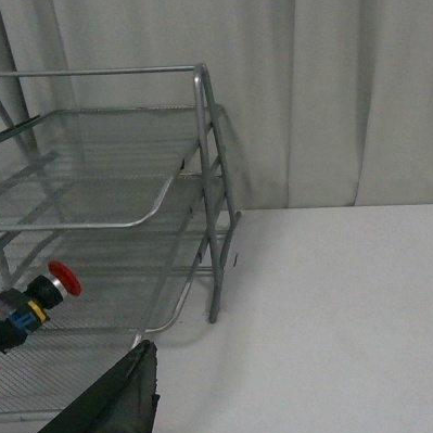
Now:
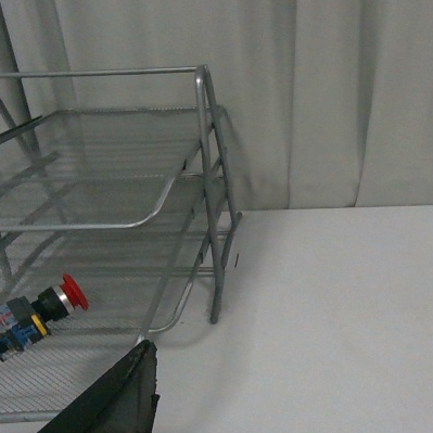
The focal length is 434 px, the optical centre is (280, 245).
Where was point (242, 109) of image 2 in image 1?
[241, 108]
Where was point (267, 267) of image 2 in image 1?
[266, 266]
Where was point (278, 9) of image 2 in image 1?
[277, 8]
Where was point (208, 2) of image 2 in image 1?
[207, 1]
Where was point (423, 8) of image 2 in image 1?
[422, 6]
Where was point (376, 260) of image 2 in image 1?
[375, 260]
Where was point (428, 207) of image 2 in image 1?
[427, 207]
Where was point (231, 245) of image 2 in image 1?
[230, 245]
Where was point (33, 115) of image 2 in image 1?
[31, 114]
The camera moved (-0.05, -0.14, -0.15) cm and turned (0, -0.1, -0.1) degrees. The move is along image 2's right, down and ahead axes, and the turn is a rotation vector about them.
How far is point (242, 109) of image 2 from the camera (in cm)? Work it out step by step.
Same point in image 1: (241, 108)
Lens distortion: small
Corrected for the turn = (241, 108) rotated by (0, 0.1, 0.1) degrees = (242, 108)
Shift in y = 108 − 109 = -1 px, too small to triangulate
Depth ≈ 65.5 cm
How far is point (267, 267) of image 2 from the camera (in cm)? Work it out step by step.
Same point in image 1: (266, 266)
Lens distortion: small
Corrected for the turn = (266, 266) rotated by (0, 0.1, 0.1) degrees = (267, 266)
Shift in y = 266 − 267 = -1 px, too small to triangulate
Depth ≈ 61.2 cm
